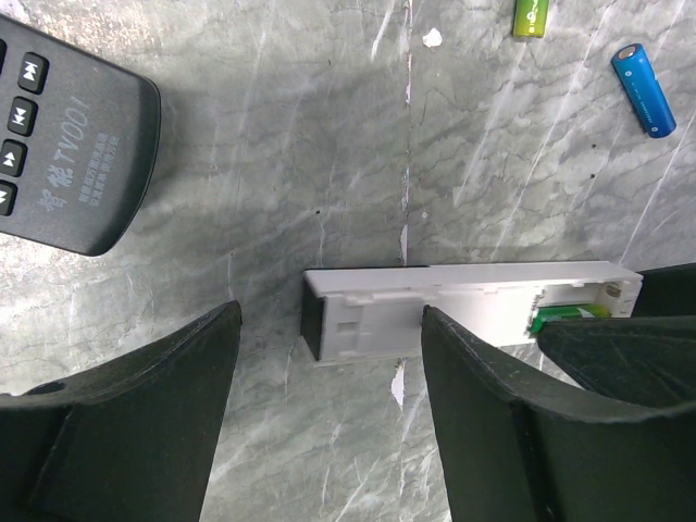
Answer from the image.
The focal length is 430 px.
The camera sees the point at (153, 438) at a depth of 8.5 centimetres.
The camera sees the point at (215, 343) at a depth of 12.4 centimetres.
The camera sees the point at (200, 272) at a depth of 14.4 centimetres.
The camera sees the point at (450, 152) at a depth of 15.9 centimetres.
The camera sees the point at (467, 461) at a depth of 9.3 centimetres.
